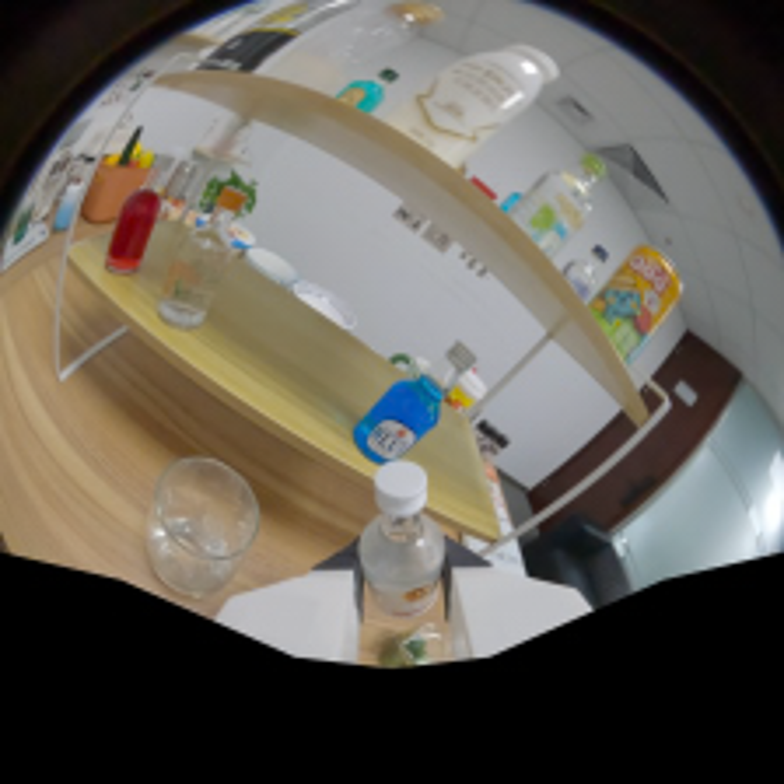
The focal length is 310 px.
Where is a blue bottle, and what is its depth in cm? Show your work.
Position in the image: (411, 411)
Opposite edges: (366, 454), (468, 352)
Apparent span = sqrt((468 - 366)^2 + (454 - 352)^2) = 144 px
Physical span ≈ 9.6 cm
Depth = focal length * physical span / apparent span = 310 * 9.6 / 144 = 20.7 cm
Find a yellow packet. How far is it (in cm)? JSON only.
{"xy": [642, 306], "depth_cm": 14.6}
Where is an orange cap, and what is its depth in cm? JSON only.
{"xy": [232, 201], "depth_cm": 13.5}
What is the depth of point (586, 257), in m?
1.70
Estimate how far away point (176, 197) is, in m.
0.43
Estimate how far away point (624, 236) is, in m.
1.56
